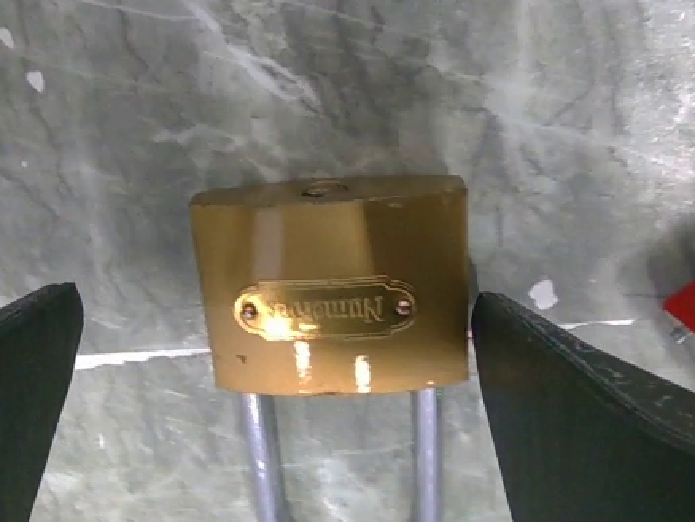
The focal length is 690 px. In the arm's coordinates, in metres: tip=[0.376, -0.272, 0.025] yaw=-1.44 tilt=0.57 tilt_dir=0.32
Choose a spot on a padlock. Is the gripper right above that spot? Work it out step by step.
Padlock: at (331, 255)
Going straight down, the gripper lands at: (275, 304)
Gap right in the picture ≈ 0.012 m
Gap up in the picture ≈ 0.016 m
Picture right, in the arm's axes = (cos(yaw), sin(yaw)) = (cos(-1.44), sin(-1.44)) = (0.130, -0.991)
Picture up, in the arm's axes = (-sin(yaw), cos(yaw)) = (0.991, 0.130)
Move = gap right * picture right + gap up * picture up = 0.012 * (0.130, -0.991) + 0.016 * (0.991, 0.130) = (0.017, -0.010) m
Goal = tip + move = (0.376, -0.272) + (0.017, -0.010) = (0.393, -0.282) m
Distance to move = sqrt(0.017^2 + (-0.010)^2) = 0.01972 m
Lined up (within 0.02 m)? 0.01972 < 0.02, so yes
